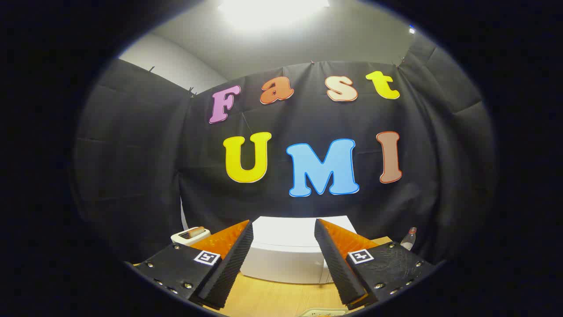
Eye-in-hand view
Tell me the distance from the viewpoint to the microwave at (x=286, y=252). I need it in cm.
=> 32.8 centimeters.
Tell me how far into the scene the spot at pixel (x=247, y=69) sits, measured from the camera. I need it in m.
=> 1.803 meters.
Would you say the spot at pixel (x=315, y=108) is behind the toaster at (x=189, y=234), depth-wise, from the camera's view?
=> Yes.
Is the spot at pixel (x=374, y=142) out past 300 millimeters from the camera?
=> Yes.
